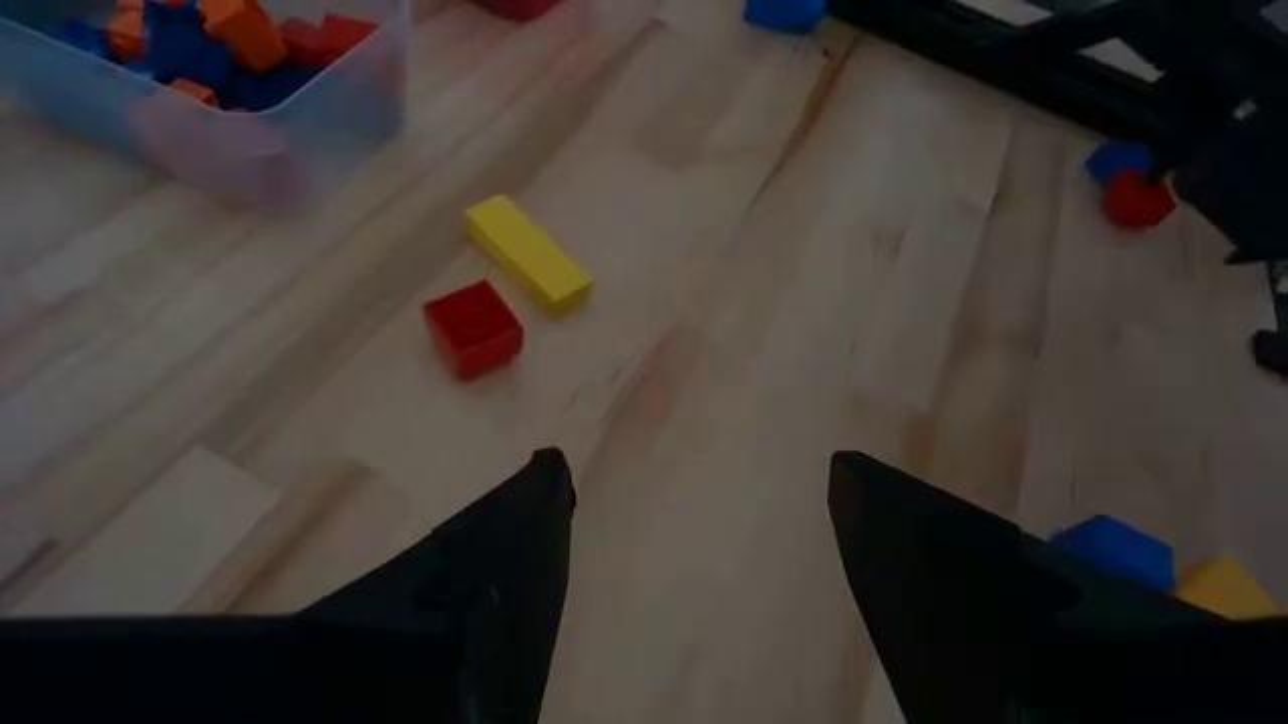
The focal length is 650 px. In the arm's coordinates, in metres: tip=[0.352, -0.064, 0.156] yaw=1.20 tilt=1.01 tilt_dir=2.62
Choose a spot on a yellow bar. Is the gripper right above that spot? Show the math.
Yellow bar: at (528, 254)
Going straight down, the gripper lands at: (577, 676)
Error right in the picture ≈ -0.039 m
Error up in the picture ≈ 0.186 m
Picture right, in the arm's axes = (cos(yaw), sin(yaw)) = (cos(1.20), sin(1.20)) = (0.362, 0.932)
Picture up, in the arm's axes = (-sin(yaw), cos(yaw)) = (-0.932, 0.362)
Move = error right * picture right + error up * picture up = -0.039 * (0.362, 0.932) + 0.186 * (-0.932, 0.362) = (-0.187, 0.031) m
Goal = tip + move = (0.352, -0.064) + (-0.187, 0.031) = (0.165, -0.033) m
Length of the move = sqrt((-0.187)^2 + 0.031^2) = 0.190 m
Lined up (within 0.02 m)? 0.190 >= 0.02, so no
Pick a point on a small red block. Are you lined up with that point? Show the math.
Small red block: at (473, 328)
Going straight down, the gripper lands at: (577, 676)
Error right in the picture ≈ -0.057 m
Error up in the picture ≈ 0.130 m
Picture right, in the arm's axes = (cos(yaw), sin(yaw)) = (cos(1.20), sin(1.20)) = (0.362, 0.932)
Picture up, in the arm's axes = (-sin(yaw), cos(yaw)) = (-0.932, 0.362)
Move = error right * picture right + error up * picture up = -0.057 * (0.362, 0.932) + 0.130 * (-0.932, 0.362) = (-0.142, -0.006) m
Goal = tip + move = (0.352, -0.064) + (-0.142, -0.006) = (0.210, -0.070) m
Length of the move = sqrt((-0.142)^2 + (-0.006)^2) = 0.142 m
Lined up (within 0.02 m)? 0.142 >= 0.02, so no
